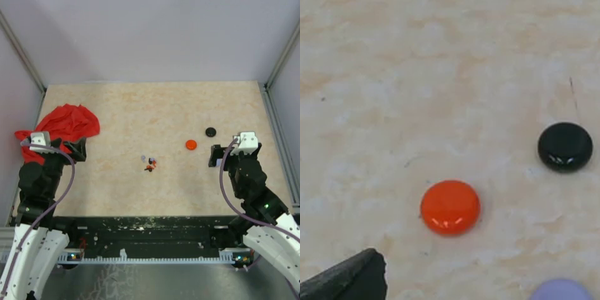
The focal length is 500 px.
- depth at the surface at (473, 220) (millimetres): 404
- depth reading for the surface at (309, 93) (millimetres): 532
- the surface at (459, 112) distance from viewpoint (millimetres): 490
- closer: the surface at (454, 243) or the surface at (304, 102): surface at (454, 243)
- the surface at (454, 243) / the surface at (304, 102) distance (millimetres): 221
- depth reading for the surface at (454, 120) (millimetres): 486
